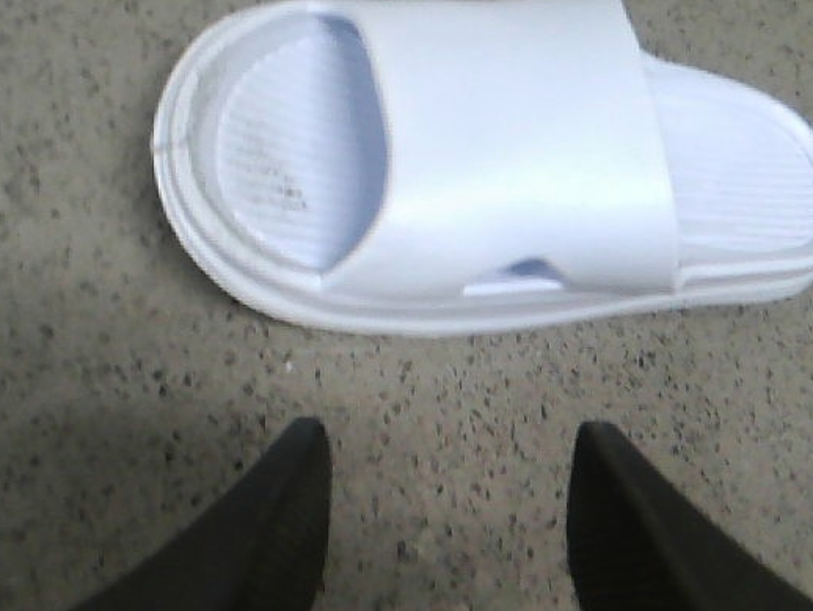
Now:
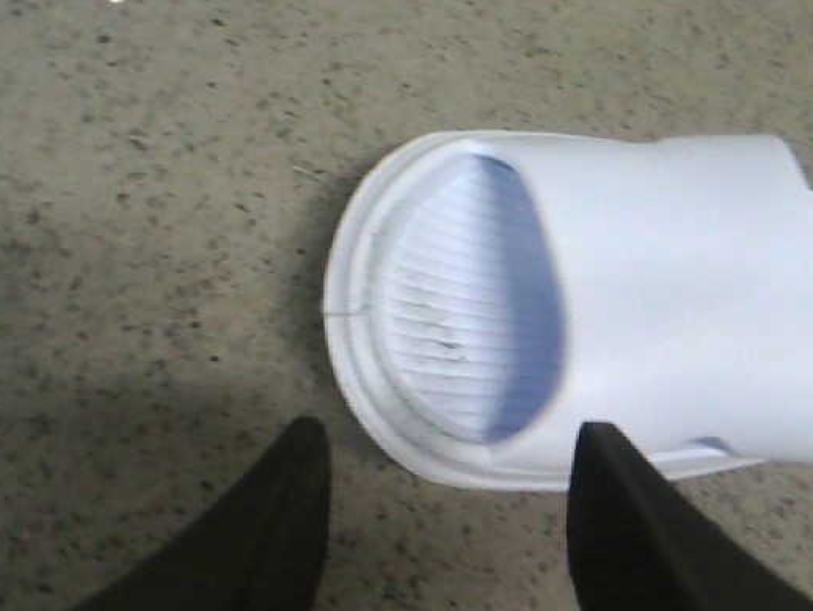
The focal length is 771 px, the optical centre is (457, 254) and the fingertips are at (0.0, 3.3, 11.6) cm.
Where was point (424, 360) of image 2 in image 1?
[259, 200]
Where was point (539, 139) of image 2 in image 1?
[382, 1]
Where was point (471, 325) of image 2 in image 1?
[313, 176]
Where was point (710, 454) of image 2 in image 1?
[546, 287]
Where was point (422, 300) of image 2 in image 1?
[260, 148]
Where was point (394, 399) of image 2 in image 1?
[218, 225]
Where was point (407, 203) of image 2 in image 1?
[242, 51]
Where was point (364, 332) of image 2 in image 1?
[187, 162]
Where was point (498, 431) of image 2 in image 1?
[333, 262]
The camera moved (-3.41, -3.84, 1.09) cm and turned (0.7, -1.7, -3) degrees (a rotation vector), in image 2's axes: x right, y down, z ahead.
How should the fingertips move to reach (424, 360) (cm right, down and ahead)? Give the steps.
Match in image 1: (259, 200)
Lens distortion: small
Without the rotation = (259, 200) rotated by (-0.7, 1.7, 3) degrees = (286, 200)
Shift in y = 200 − 360 = -160 px
Pixels from centre = 200 − 254 = -54 px
Depth = (focal length × move down − pixels from centre × move ahead) / shift = (771 × (-3.84) − (-54) × 1.09) / (-160) = (-2960.64 − (-58.86)) / (-160) = -2901.78 / (-160) = 18.1 cm
Right of the camera = (x − centre x) × depth / focal length = (424 − 457) × 18.1 / 771 = -0.8 cm
Down from the camera = (y − centre y) × depth / focal length = (360 − 254) × 18.1 / 771 = 2.5 cm
From the fingertips = (right, down, depth) − fingertips = (-0.8, 2.5, 18.1) − (0.0, 3.3, 11.6) = (-0.8, -0.8, 6.5) cm
Between the fingers? no
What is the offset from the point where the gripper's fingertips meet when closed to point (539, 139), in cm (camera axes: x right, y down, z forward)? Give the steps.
Match in image 1: (382, 1)
Lens distortion: small
Without the rotation = (382, 1) rotated by (-0.7, 1.7, 3) degrees = (418, 9)
Shift in y = 9 − 139 = -130 px
Pixels from centre = 9 − 254 = -245 px
Depth = (focal length × move down − pixels from centre × move ahead) / shift = (771 × (-3.84) − (-245) × 1.09) / (-130) = (-2960.64 − (-267.05)) / (-130) = -2693.59 / (-130) = 20.7 cm
Right of the camera = (x − centre x) × depth / focal length = (539 − 457) × 20.7 / 771 = 2.2 cm
Down from the camera = (y − centre y) × depth / focal length = (139 − 254) × 20.7 / 771 = -3.1 cm
From the fingertips = (right, down, depth) − fingertips = (2.2, -3.1, 20.7) − (0.0, 3.3, 11.6) = (2.2, -6.4, 9.1) cm
Between the fingers? no
